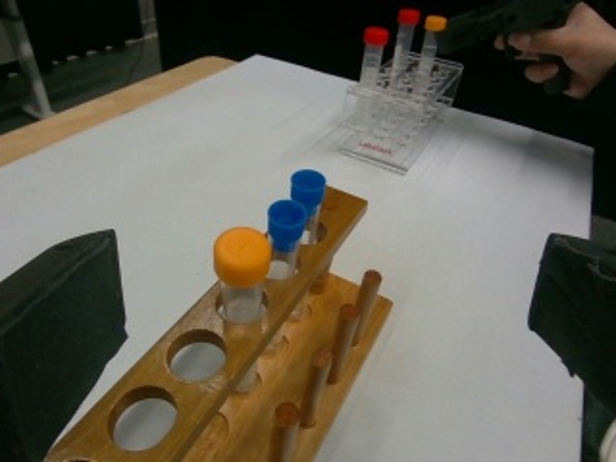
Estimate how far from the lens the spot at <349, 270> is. 0.325 m
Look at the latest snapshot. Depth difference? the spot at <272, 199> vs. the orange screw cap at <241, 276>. 0.240 m
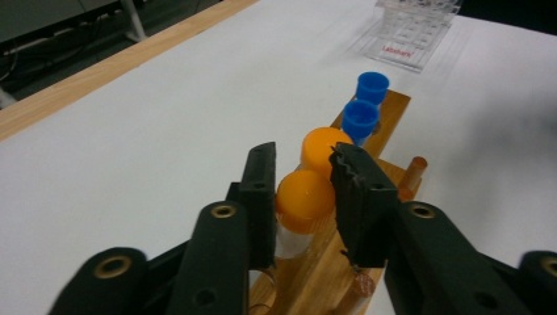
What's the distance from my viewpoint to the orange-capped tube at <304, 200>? 0.085 m
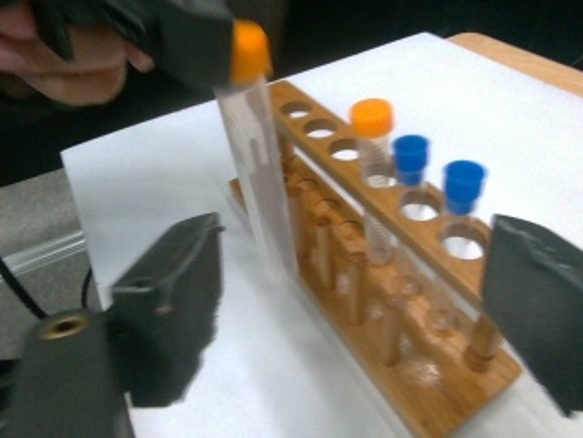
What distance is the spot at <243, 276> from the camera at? 0.285 m
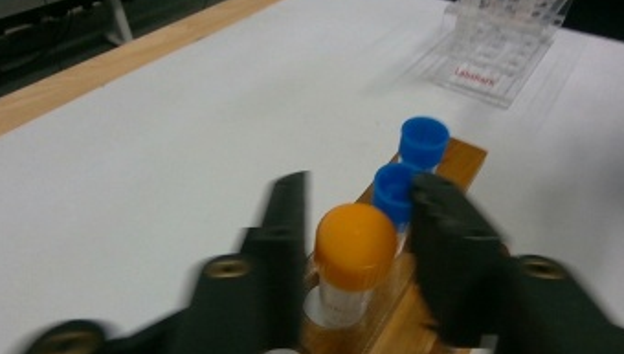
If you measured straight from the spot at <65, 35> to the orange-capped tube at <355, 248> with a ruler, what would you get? 2.159 m
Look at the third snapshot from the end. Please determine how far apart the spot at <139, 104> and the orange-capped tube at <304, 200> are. 0.314 m
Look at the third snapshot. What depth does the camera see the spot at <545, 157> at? 0.344 m
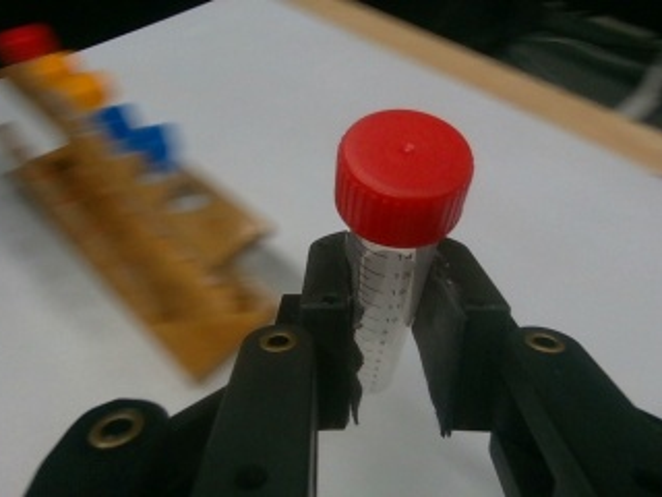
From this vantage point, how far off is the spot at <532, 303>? 0.291 m
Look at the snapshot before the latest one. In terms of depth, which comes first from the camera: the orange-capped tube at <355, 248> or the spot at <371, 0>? the orange-capped tube at <355, 248>
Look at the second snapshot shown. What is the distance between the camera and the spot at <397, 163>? 0.270 m
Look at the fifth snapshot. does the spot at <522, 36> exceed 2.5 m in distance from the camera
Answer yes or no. no
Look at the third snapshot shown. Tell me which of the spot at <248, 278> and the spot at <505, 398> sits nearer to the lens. the spot at <505, 398>
